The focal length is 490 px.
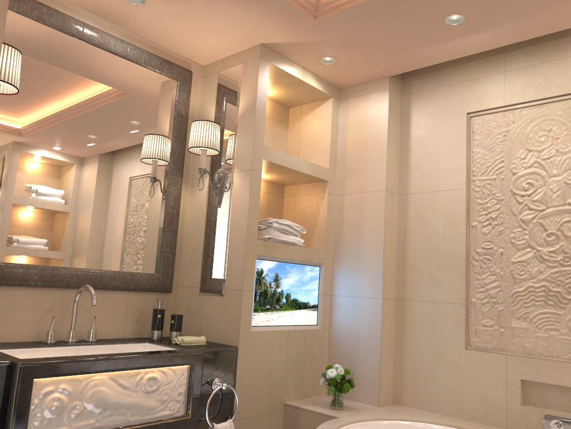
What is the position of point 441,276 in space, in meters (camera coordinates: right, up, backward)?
(0.88, -0.35, -2.80)

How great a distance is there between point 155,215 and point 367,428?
62.1 inches

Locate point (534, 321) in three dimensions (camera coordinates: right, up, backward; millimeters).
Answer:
(1245, -534, -2473)

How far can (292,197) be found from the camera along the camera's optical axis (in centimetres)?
335

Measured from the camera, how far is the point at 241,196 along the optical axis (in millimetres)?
2668

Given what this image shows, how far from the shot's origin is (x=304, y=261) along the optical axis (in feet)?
9.65

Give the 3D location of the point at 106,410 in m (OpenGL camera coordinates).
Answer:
(-0.70, -0.77, -1.94)

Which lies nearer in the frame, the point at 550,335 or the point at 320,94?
the point at 550,335

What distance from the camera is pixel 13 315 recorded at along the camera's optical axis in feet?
7.17

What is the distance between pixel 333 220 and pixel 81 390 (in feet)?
5.91

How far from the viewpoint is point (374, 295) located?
2900 millimetres

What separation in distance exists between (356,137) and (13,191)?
1.96 metres

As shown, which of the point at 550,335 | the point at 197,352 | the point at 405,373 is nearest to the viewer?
the point at 197,352

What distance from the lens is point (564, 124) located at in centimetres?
252

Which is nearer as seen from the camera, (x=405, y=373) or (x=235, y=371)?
(x=235, y=371)

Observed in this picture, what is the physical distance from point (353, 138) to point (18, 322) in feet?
6.98

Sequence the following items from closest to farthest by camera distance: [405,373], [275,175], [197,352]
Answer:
1. [197,352]
2. [405,373]
3. [275,175]

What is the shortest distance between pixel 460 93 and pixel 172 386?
2.23 meters

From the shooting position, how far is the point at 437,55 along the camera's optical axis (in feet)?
9.06

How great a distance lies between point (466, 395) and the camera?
261 cm

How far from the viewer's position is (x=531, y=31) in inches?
96.9

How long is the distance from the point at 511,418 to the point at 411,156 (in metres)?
1.53

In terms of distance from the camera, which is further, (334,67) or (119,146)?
(334,67)
